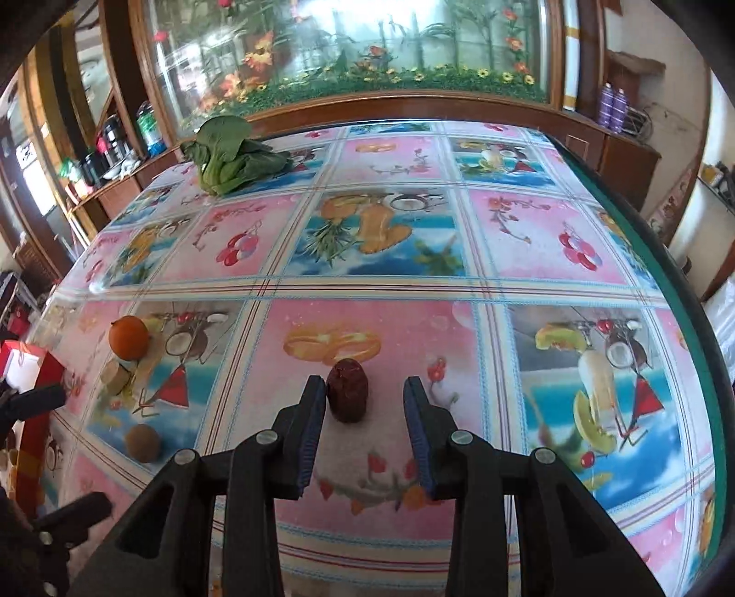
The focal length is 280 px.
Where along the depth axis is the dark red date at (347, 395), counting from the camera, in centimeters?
It's roughly 11.9 cm from the lens.
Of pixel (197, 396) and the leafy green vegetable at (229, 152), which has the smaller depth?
The closer one is pixel (197, 396).
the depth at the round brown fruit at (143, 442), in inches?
The round brown fruit at (143, 442) sits about 4.3 in away.
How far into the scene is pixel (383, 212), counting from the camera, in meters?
0.229 m.
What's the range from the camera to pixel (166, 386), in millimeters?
Pixel (166, 386) sits about 143 mm away.
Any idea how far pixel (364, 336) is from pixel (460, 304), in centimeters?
That's roughly 5.9 cm.
